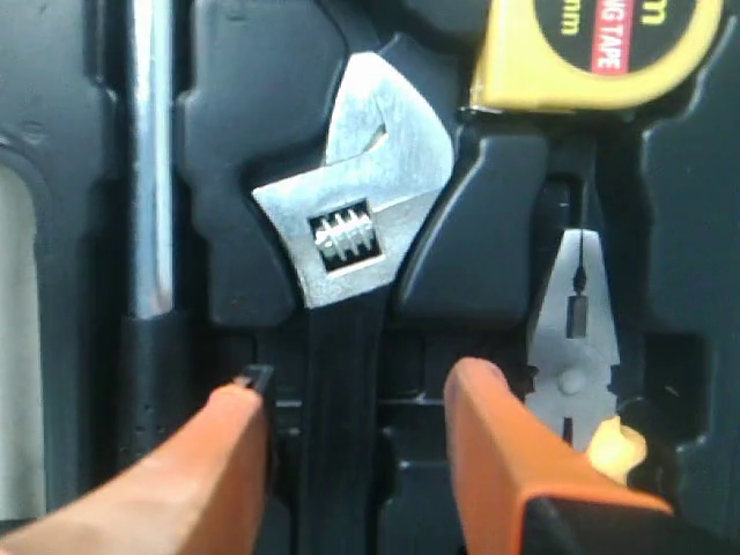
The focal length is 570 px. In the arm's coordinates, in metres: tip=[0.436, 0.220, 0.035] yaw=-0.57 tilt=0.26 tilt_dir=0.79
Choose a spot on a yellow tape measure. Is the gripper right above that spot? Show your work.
Yellow tape measure: pixel (553, 54)
Where the gripper would land: (359, 371)
Gap right in the picture ≈ 0.043 m
Gap up in the picture ≈ 0.077 m
Picture right, in the arm's axes = (cos(yaw), sin(yaw)) = (cos(-0.57), sin(-0.57)) = (0.842, -0.540)
Picture up, in the arm's axes = (-sin(yaw), cos(yaw)) = (0.540, 0.842)
Move = gap right * picture right + gap up * picture up = 0.043 * (0.842, -0.540) + 0.077 * (0.540, 0.842) = (0.078, 0.042) m
Target = tip + move = (0.436, 0.220) + (0.078, 0.042) = (0.514, 0.262) m
Length of the move = sqrt(0.078^2 + 0.042^2) = 0.089 m
Lined up (within 0.02 m)? 0.089 >= 0.02, so no
